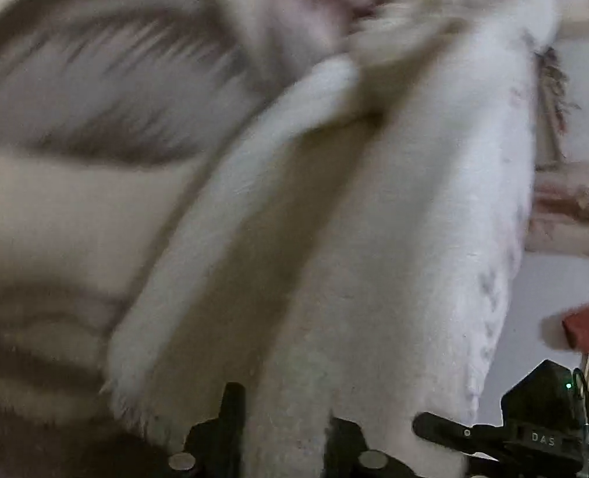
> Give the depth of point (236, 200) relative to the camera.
~176 mm
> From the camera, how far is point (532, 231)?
~1273 mm
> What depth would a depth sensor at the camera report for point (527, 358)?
~1106 mm
